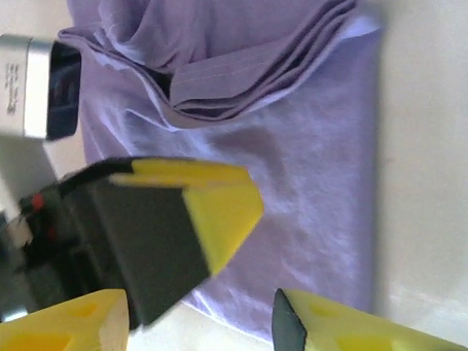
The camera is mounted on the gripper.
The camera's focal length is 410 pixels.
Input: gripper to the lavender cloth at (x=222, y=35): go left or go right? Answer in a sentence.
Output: The lavender cloth lies to the gripper's right.
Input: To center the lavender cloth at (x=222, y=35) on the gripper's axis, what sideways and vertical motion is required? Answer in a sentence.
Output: You'd move 1.1 cm right and 3.6 cm up.
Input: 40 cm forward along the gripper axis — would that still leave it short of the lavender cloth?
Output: no
